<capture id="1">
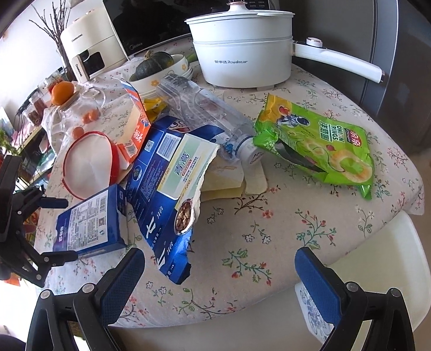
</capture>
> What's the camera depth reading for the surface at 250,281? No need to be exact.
roughly 152 mm
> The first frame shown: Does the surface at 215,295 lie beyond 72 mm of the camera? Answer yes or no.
yes
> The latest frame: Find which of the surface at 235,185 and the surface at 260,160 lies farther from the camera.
the surface at 260,160
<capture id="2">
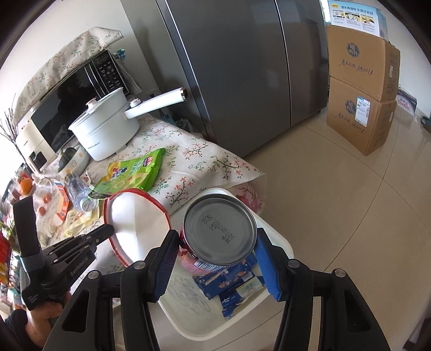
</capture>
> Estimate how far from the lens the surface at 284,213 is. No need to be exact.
roughly 537 mm
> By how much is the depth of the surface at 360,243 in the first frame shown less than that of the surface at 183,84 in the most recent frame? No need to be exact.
337 mm
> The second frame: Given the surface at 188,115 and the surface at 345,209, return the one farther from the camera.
the surface at 188,115
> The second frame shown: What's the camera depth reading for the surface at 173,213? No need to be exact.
roughly 304 mm
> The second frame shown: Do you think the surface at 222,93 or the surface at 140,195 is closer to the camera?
the surface at 140,195
